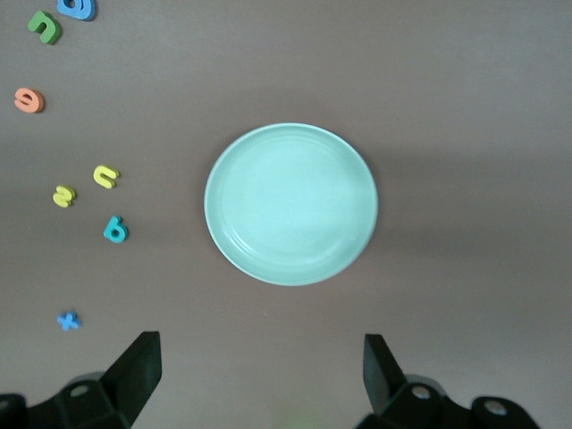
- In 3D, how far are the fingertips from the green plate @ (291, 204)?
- 26.8 cm
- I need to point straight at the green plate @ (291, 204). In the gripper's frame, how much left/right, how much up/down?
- 1.8 cm to the right, then 4.4 cm up
